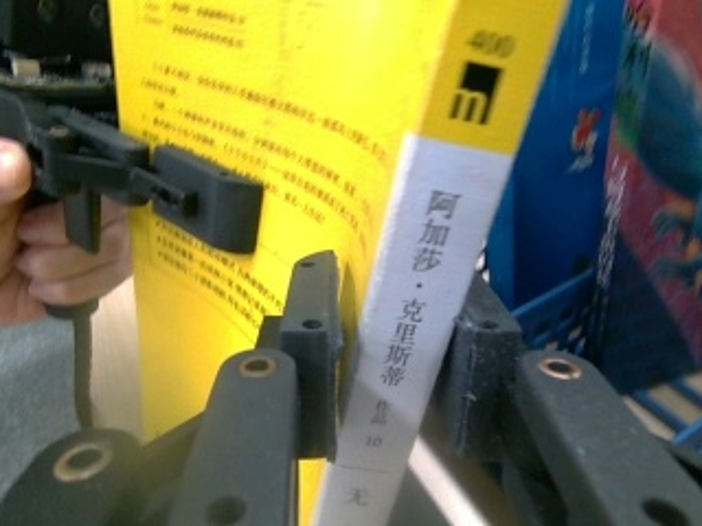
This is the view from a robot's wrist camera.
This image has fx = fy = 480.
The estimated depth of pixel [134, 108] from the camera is 165 mm.
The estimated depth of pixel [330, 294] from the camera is 83 mm.
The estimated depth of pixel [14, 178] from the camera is 145 mm.
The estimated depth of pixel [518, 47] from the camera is 75 mm.
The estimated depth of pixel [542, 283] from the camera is 306 mm.
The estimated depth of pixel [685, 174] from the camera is 217 mm.
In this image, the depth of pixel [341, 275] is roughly 95 mm.
